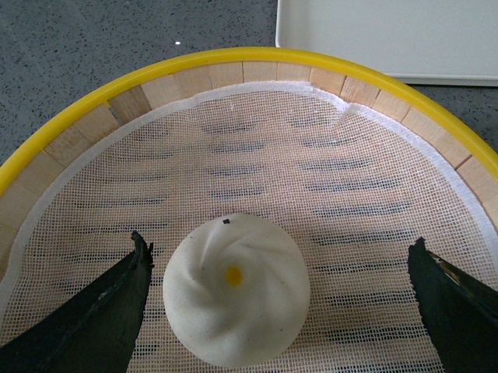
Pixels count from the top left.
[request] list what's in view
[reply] A bun, a round steamer-style basket, a white tray-like item, a dark speckled surface and two gripper fingers.
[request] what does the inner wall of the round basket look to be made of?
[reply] It looks like wood or bamboo.
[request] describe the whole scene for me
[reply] The camera looks down into a round basket with a mesh-covered slatted base and a yellow rim, holding a pale swirled bun with a yellow dot. Dark gripper fingers come in from both sides. The basket sits on a dark speckled surface, with part of a white tray-like item behind it.
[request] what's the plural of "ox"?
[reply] Oxen
